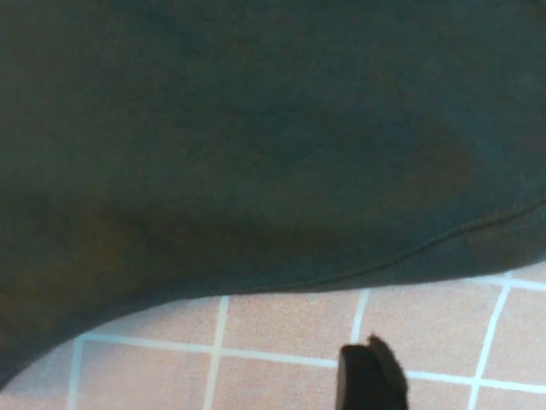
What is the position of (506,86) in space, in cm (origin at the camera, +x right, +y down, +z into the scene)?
(7.7, -3.9, 22.0)

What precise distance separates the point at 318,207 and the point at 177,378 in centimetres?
8.2

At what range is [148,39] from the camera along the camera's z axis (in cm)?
20.2

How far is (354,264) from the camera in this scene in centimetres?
22.4

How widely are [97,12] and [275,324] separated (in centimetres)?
12.1

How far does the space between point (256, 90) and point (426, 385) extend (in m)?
0.128

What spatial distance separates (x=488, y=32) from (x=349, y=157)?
0.060 metres

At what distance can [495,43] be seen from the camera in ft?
0.711

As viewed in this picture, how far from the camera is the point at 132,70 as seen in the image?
0.203 m

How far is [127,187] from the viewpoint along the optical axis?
0.209 meters

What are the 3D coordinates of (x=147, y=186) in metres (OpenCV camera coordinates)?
(-0.041, -0.006, 0.210)

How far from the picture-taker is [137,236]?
21.2 centimetres

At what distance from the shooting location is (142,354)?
0.230 meters

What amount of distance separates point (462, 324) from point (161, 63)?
0.144 m

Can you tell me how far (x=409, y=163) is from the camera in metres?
0.220

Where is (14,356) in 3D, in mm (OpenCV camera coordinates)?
(-87, 51, 214)

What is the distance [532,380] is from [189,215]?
14.7 centimetres

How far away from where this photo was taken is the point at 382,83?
0.702 ft
